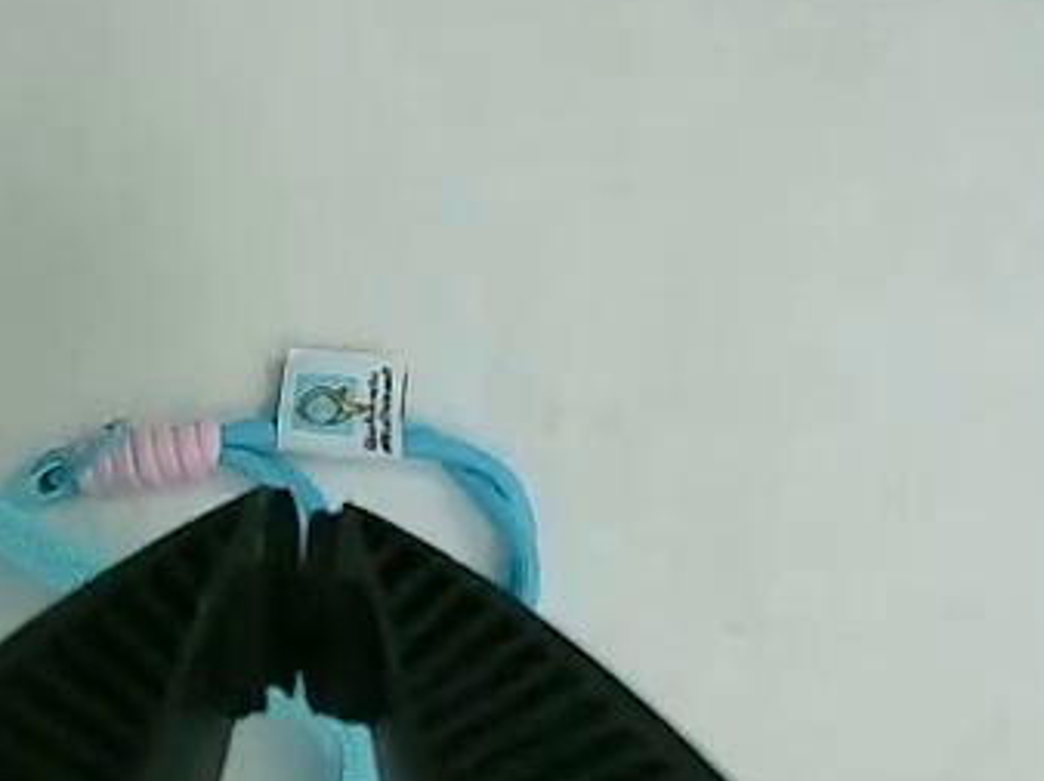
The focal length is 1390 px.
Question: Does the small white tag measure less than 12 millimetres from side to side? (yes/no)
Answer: No.

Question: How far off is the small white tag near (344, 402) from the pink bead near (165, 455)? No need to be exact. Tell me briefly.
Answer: roughly 44 millimetres

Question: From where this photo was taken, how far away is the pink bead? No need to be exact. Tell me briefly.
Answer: About 324 millimetres.

